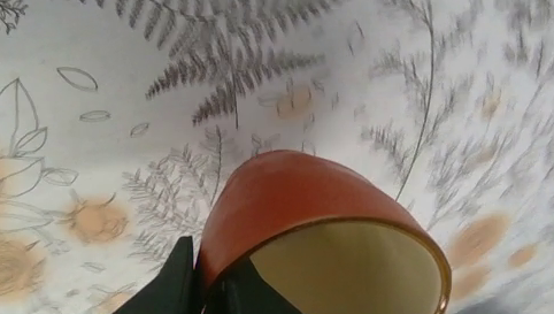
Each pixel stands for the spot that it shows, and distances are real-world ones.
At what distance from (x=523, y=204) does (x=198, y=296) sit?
0.231 m

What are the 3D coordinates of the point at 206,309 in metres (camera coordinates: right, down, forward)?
(-0.016, 0.034, 0.108)

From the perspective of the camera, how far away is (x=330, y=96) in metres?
0.183

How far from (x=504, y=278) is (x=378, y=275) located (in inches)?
8.27

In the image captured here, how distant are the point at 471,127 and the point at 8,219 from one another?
0.190 m

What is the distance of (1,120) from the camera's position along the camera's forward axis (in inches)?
5.31

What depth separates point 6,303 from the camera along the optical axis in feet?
0.560

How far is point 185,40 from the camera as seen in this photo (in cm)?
14.7

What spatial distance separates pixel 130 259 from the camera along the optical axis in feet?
0.607

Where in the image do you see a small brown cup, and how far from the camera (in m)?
(317, 215), 0.119 m

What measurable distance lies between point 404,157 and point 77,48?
0.463ft

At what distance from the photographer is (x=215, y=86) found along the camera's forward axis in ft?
0.525

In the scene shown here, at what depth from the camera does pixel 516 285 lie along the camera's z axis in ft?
1.119

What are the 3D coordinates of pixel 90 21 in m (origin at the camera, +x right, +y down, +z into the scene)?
(-0.051, -0.037, 0.132)

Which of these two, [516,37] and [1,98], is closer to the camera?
[1,98]

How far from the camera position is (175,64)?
0.150 metres

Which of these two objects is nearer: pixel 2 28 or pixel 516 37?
pixel 2 28

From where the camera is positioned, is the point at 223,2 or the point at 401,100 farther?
the point at 401,100
